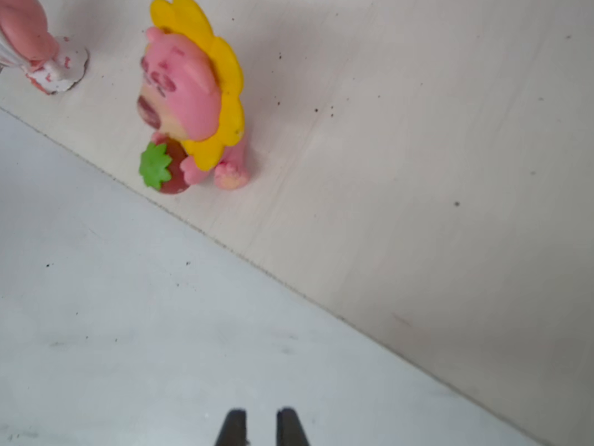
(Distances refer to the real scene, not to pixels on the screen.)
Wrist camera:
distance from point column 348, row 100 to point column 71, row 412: 0.238 m
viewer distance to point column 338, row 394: 0.190 m
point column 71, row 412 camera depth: 0.223 m
